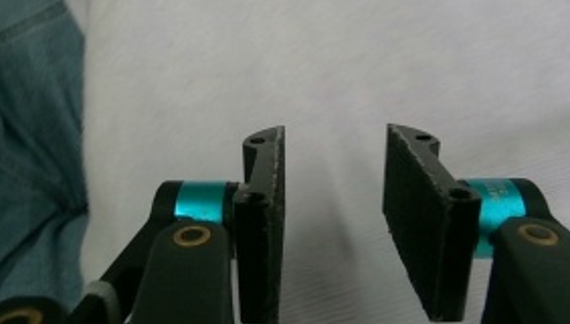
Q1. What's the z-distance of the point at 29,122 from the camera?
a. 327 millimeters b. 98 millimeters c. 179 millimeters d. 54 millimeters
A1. a

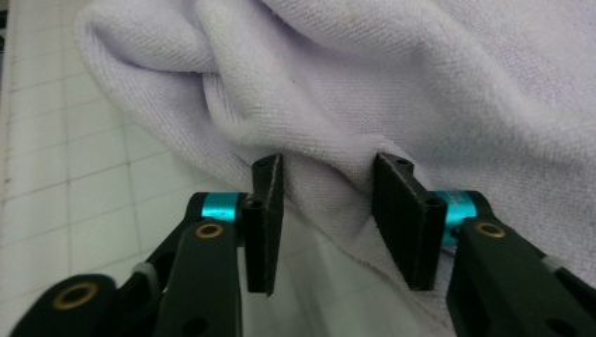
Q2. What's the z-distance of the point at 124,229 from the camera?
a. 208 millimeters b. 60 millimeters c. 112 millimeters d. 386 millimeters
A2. c

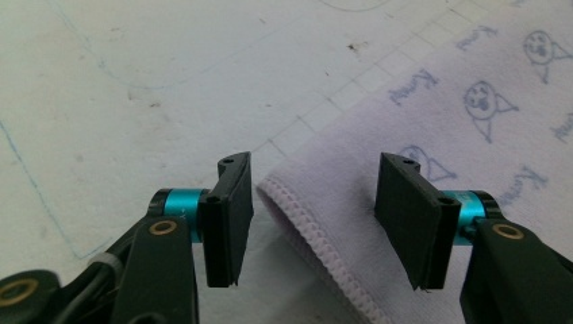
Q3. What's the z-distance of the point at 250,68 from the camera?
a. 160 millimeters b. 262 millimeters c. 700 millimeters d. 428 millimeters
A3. a

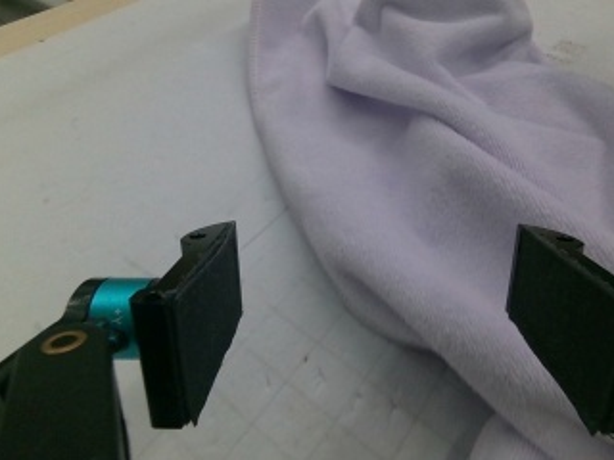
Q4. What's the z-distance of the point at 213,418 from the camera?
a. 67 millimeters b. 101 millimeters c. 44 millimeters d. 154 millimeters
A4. d

